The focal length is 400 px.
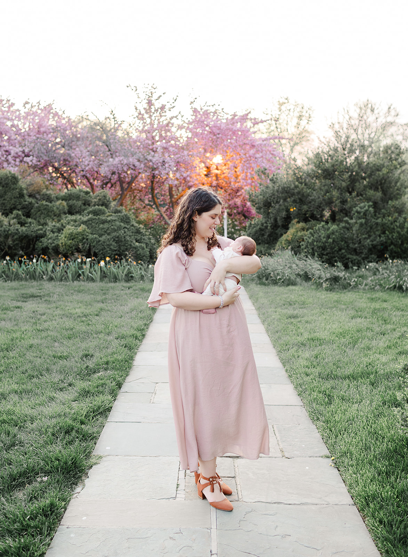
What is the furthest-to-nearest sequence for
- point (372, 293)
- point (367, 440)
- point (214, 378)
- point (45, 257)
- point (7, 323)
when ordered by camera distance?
1. point (45, 257)
2. point (372, 293)
3. point (7, 323)
4. point (367, 440)
5. point (214, 378)

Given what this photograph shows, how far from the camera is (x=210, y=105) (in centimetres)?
1468

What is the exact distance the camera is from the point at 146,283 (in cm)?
811

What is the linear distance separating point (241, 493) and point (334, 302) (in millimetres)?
4722

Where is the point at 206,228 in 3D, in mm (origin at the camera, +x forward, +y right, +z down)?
(1971, 14, -247)

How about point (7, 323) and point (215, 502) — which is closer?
point (215, 502)

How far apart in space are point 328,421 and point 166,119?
12846mm

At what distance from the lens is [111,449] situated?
100 inches

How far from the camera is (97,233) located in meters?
9.02

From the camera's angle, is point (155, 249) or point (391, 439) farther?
point (155, 249)

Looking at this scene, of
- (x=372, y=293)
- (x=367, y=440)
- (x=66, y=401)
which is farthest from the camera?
(x=372, y=293)

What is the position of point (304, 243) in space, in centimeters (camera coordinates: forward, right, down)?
(930, 234, -81)

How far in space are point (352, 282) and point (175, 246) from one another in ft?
20.9

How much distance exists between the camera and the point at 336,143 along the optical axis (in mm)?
10016

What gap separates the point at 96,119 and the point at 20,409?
1222 centimetres

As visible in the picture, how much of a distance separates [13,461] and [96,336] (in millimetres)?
2376

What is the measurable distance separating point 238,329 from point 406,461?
52.8 inches

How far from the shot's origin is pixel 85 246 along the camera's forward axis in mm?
8797

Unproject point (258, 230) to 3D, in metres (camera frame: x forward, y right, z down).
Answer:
(11.48, 1.56, -1.36)

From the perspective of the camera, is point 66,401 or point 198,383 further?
point 66,401

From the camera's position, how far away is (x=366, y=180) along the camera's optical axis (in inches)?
369

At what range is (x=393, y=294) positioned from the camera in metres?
6.90

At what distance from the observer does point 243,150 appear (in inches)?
587
